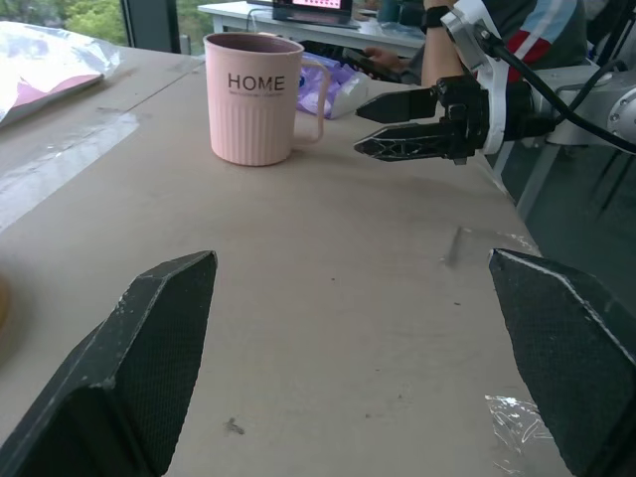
proximity winner the spot at <465, 56> vs the spot at <143, 248>	The spot at <143, 248>
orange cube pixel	Not found
mug (x, y)	<254, 98>
